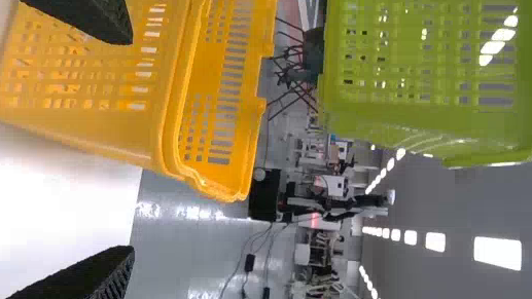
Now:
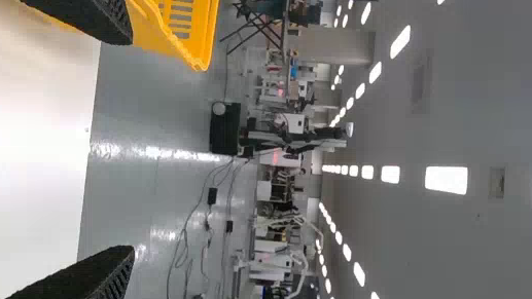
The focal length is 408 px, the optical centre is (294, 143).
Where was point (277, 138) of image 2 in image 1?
[316, 204]
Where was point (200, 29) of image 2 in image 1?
[241, 155]
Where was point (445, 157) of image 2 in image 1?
[494, 228]
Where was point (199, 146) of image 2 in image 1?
[238, 211]
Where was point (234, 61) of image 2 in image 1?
[275, 126]
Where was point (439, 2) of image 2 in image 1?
[481, 67]
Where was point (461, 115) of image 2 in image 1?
[510, 183]
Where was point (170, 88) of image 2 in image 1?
hidden
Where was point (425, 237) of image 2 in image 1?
out of view
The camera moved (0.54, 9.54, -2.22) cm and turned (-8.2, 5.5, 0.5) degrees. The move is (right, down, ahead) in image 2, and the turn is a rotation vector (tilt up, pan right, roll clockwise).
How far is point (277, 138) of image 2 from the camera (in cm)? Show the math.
Match in image 1: (316, 204)
Lens distortion: small
With the camera's turn undone = (316, 204) rotated by (8.2, -5.5, -0.5) degrees = (277, 145)
Disparity in y = 145 - 138 = 7 px, too small to triangulate
Depth by eye ≈ 467.5 cm
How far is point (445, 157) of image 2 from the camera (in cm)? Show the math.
Match in image 1: (494, 228)
Lens distortion: small
With the camera's turn undone = (494, 228) rotated by (8.2, -5.5, -0.5) degrees = (445, 165)
Disparity in y = 165 - 157 = 8 px, too small to triangulate
Depth by eye ≈ 460.9 cm
